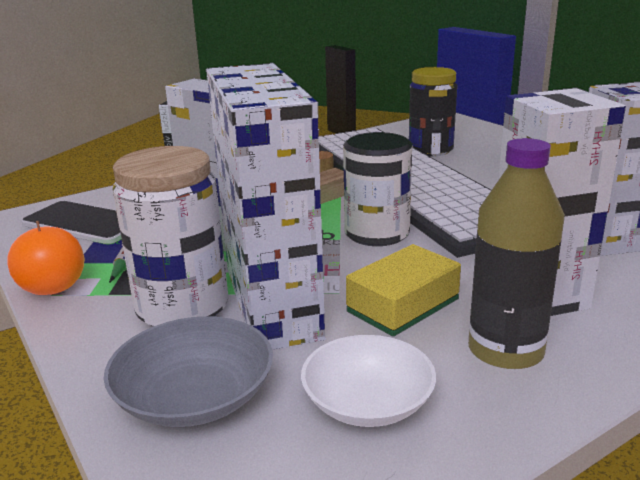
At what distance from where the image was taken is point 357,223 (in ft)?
2.335

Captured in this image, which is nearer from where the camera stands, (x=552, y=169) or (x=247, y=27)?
(x=552, y=169)

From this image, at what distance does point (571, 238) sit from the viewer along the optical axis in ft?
1.807

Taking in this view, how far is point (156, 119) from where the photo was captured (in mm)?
4183

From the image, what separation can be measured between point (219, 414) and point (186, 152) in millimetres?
236

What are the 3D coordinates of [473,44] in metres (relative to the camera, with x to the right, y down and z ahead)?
(0.782, -0.996, 3.329)

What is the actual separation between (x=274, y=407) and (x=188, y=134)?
1.064 feet

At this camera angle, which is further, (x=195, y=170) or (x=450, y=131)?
(x=450, y=131)

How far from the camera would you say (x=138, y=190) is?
52.3 cm

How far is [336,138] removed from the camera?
1.030 metres

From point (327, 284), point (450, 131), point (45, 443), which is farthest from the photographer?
point (45, 443)

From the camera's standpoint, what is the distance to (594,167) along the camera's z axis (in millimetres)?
527

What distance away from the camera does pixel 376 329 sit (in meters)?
0.572

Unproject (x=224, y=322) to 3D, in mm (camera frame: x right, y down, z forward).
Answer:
(-78, 68, 535)

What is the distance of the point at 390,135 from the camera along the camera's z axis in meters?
0.717

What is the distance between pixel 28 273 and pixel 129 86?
3667 mm

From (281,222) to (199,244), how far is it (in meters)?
0.090
